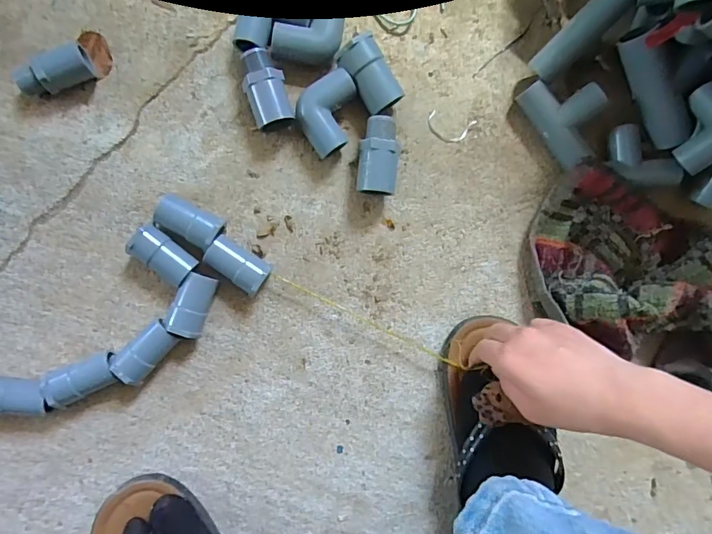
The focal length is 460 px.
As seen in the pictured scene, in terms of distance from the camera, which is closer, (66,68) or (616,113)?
(66,68)

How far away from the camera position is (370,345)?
422 mm

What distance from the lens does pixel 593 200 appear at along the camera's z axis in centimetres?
43.1

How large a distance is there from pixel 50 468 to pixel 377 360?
29.4 cm

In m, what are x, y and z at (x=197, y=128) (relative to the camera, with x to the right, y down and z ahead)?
(-0.137, -0.120, 0.398)

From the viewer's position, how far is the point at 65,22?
38.4cm

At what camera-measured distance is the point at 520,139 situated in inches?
17.06

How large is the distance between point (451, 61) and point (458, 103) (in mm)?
39

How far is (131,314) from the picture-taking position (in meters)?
0.395

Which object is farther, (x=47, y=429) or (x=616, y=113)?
(x=616, y=113)

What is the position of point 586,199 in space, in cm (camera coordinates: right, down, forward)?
(21.5, -6.3, 42.9)

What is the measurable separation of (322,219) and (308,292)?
0.067m

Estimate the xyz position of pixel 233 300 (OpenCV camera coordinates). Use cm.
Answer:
(-10.8, 2.9, 40.3)

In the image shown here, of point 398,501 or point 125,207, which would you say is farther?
point 398,501

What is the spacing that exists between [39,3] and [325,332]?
0.368 m

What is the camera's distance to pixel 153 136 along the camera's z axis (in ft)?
1.296

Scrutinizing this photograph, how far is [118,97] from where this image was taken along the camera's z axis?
392mm

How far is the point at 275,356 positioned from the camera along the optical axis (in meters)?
0.412

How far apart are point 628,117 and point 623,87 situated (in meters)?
0.027

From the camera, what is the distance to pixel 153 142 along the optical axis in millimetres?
395

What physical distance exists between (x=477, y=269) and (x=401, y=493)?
22.3 cm
